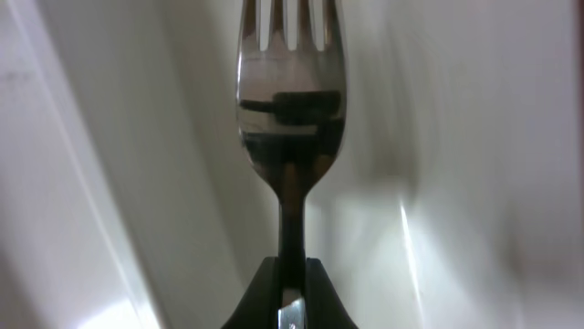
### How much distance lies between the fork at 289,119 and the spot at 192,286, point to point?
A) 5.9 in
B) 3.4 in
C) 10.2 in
B)

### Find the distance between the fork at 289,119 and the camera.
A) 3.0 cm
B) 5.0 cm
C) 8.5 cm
C)

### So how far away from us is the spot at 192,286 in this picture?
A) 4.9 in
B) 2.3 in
A)

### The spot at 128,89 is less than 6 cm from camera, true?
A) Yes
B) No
B)

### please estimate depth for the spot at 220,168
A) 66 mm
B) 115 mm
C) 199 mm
B)

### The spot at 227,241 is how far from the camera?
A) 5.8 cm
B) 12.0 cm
B)

